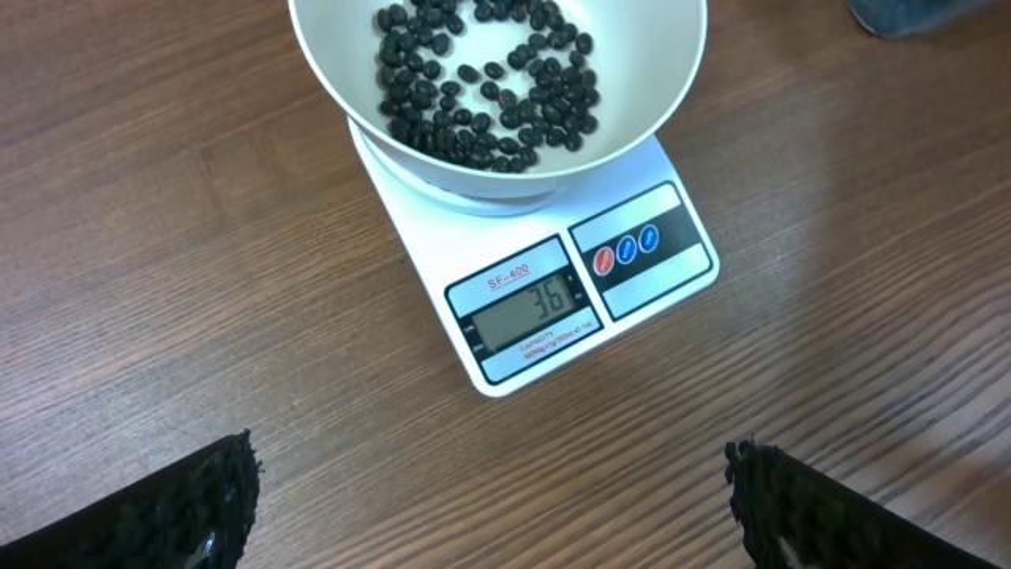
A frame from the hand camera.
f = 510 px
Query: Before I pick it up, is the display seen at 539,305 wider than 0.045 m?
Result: nope
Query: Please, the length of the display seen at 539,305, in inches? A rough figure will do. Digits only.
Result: 2
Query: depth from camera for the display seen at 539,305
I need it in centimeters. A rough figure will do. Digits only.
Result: 26
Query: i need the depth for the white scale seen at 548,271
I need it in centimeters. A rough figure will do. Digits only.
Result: 27
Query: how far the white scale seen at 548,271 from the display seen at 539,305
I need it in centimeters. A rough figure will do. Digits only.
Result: 2
